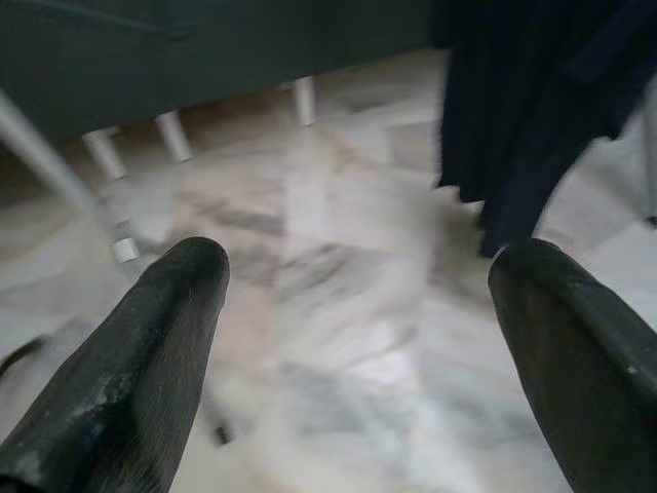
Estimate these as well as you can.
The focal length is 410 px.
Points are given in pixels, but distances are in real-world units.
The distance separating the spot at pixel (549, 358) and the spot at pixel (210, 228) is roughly 1024 mm.
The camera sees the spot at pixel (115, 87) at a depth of 892 mm.
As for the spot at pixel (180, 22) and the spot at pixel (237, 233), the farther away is the spot at pixel (237, 233).
